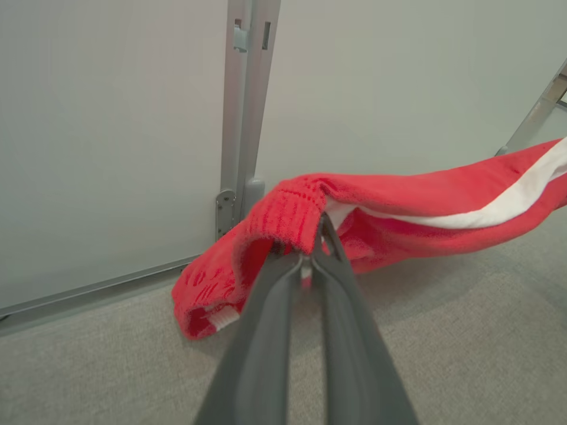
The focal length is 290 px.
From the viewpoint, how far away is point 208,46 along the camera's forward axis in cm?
33.3

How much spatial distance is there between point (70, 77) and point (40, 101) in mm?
43

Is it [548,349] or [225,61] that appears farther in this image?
[225,61]

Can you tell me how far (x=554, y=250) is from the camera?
0.331 metres

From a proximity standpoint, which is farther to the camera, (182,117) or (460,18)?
(460,18)

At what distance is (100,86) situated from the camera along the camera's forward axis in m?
0.332

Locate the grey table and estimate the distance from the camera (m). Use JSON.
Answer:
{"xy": [481, 342], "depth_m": 0.213}

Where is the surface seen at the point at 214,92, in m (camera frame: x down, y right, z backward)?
(-0.160, -0.091, -0.379)

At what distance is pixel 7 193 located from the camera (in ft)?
1.129

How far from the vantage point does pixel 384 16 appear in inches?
15.47

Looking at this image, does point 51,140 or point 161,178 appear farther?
point 161,178

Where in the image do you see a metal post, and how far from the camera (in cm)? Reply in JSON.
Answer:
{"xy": [244, 106], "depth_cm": 42.5}

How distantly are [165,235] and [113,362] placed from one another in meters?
0.335

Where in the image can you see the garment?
(439, 195)

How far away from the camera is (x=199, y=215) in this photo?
507 millimetres

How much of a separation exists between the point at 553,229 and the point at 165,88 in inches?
21.87

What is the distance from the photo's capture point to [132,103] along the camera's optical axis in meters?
0.357

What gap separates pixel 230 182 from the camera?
1.631 ft

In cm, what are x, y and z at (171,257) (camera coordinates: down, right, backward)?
(7.5, -18.8, -49.4)

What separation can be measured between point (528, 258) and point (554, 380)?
0.154 metres
